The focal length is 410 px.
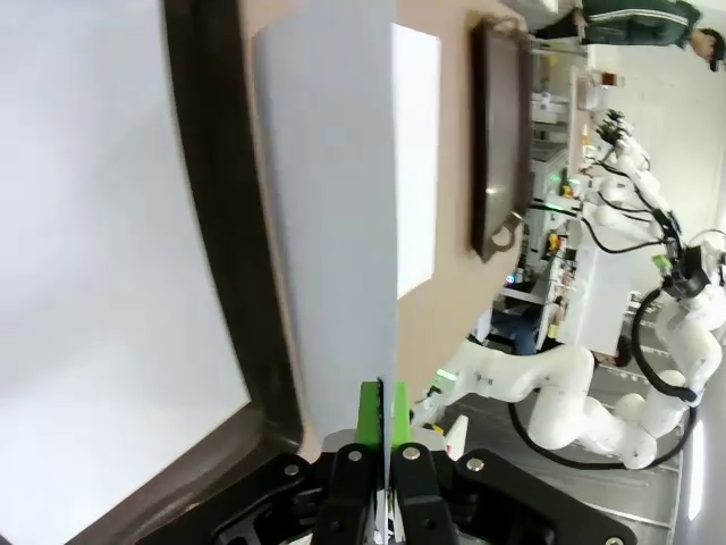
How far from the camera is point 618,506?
3.121 meters

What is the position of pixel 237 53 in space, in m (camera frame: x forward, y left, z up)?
(0.192, 0.073, 0.132)

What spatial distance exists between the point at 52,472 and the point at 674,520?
4.676 m

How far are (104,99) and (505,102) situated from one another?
2.198 feet

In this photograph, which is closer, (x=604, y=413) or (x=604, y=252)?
(x=604, y=413)

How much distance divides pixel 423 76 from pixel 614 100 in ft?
16.552

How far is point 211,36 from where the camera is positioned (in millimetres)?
187

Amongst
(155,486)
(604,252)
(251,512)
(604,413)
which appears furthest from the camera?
(604,252)

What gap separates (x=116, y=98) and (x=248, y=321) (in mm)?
169

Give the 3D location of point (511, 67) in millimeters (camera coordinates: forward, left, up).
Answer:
(650, -262, 417)

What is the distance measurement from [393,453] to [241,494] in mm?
40

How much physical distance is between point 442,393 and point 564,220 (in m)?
1.685

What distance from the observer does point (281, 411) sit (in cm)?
31.8

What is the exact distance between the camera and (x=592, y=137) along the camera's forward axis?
2362 mm

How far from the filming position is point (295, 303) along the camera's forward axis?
25.3 centimetres

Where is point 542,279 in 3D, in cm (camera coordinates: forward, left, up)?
(251.1, -113.2, 8.2)

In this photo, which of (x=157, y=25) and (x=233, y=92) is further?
(x=233, y=92)

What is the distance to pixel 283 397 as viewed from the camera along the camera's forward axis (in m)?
0.309

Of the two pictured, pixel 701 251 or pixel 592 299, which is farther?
pixel 592 299

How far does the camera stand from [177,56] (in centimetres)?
18.1

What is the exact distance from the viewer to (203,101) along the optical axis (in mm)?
205

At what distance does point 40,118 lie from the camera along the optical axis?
0.428ft

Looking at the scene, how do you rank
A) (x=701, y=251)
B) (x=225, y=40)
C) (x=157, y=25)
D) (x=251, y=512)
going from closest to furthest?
1. (x=251, y=512)
2. (x=157, y=25)
3. (x=225, y=40)
4. (x=701, y=251)
